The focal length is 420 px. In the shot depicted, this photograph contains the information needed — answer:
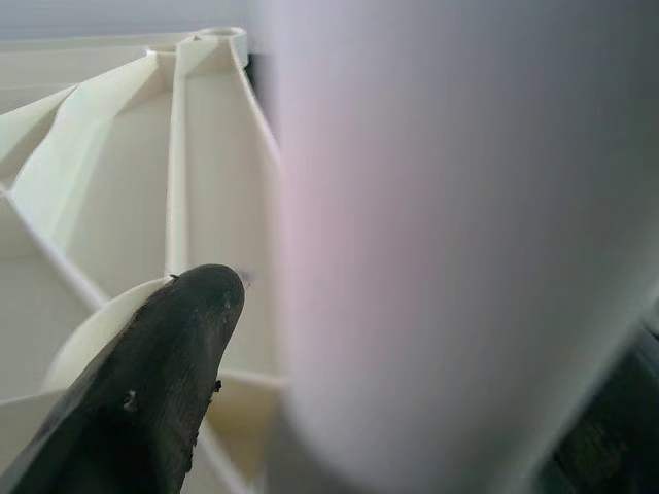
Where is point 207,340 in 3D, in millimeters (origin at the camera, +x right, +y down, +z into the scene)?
(-21, 17, 72)

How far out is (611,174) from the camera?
10.3 centimetres

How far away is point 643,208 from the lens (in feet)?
0.347

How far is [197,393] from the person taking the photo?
0.070 m

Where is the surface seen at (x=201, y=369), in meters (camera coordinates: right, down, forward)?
(-0.022, 0.022, 0.071)

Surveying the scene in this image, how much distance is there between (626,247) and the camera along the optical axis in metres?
0.107

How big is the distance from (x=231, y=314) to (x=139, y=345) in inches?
0.88

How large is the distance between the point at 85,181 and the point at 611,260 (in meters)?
0.231

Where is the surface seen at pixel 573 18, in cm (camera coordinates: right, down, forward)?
(6.0, -5.4, 10.2)

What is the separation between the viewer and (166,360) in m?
0.065

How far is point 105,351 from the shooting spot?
0.215 ft

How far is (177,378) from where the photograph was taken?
0.066 meters

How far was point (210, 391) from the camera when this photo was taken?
0.077m

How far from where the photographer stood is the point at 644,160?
10.2 cm
